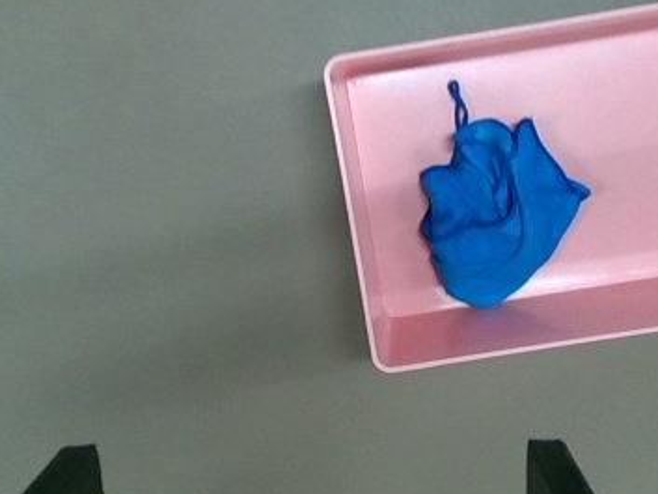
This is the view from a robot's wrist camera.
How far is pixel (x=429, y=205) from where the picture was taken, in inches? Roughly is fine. 25 in
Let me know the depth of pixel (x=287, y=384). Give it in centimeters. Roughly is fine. 67 cm
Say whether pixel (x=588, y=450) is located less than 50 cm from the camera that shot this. no
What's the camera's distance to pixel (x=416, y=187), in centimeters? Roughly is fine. 62 cm
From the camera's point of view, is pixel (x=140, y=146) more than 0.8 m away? no
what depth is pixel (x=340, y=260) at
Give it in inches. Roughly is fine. 25 in
